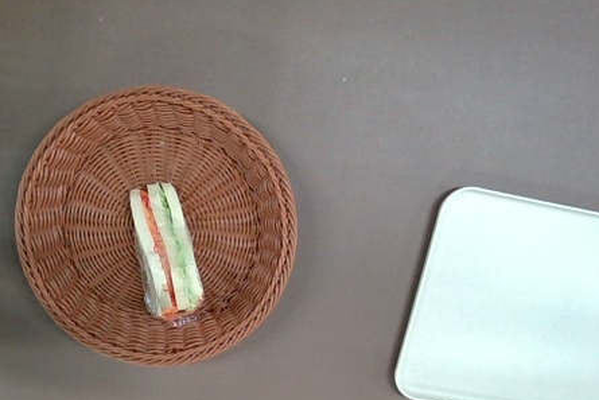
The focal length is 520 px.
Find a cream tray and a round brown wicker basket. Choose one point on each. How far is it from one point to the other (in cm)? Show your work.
Cream tray: at (539, 314), depth ~ 63.0 cm
Round brown wicker basket: at (76, 213), depth ~ 57.8 cm
Gap across the image ~ 55.7 cm
Depth gap = 63.0 - 57.8 = 5.2 cm
Straight-line distance = sqrt(gap across the image**2 + depth gap**2) = sqrt(55.7**2 + 5.2**2) = 55.9 cm
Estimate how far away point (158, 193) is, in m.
0.538
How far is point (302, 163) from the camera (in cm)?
58.4
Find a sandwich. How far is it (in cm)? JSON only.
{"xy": [166, 251], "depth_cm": 51.3}
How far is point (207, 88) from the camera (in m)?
0.563
